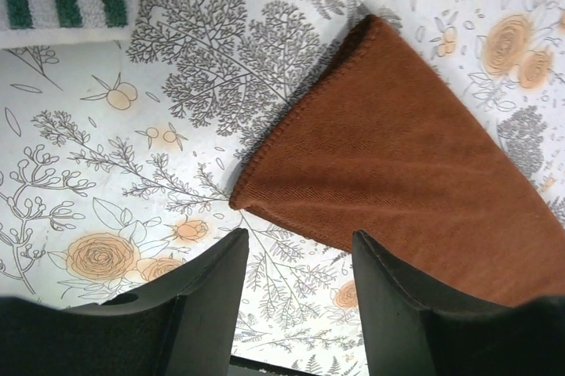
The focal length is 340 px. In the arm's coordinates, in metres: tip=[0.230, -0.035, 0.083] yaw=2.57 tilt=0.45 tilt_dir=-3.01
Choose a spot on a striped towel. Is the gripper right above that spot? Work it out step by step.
Striped towel: pixel (13, 23)
Spot straight below the gripper: (260, 161)
Gap right in the image ≈ -0.090 m
Gap up in the image ≈ 0.082 m
Image right, in the arm's axes = (cos(yaw), sin(yaw)) = (cos(2.57), sin(2.57)) = (-0.841, 0.541)
Image up, in the arm's axes = (-sin(yaw), cos(yaw)) = (-0.541, -0.841)
Move = gap right × image right + gap up × image up = -0.090 × (-0.841, 0.541) + 0.082 × (-0.541, -0.841) = (0.031, -0.118) m
Goal = tip + move = (0.230, -0.035) + (0.031, -0.118) = (0.261, -0.153) m
Length of the move = √(0.031² + (-0.118)²) = 0.122 m
Lined up (within 0.02 m)? 0.122 ≥ 0.02, so no
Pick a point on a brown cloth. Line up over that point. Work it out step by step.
Brown cloth: pixel (378, 160)
Spot straight below the gripper: (260, 161)
Gap right in the image ≈ 0.084 m
Gap up in the image ≈ -0.014 m
Image right, in the arm's axes = (cos(yaw), sin(yaw)) = (cos(2.57), sin(2.57)) = (-0.841, 0.541)
Image up, in the arm's axes = (-sin(yaw), cos(yaw)) = (-0.541, -0.841)
Move = gap right × image right + gap up × image up = 0.084 × (-0.841, 0.541) + (-0.014) × (-0.541, -0.841) = (-0.063, 0.057) m
Goal = tip + move = (0.230, -0.035) + (-0.063, 0.057) = (0.167, 0.022) m
Length of the move = √((-0.063)² + 0.057²) = 0.085 m
Lined up before the move (within 0.02 m)? 0.085 ≥ 0.02, so no
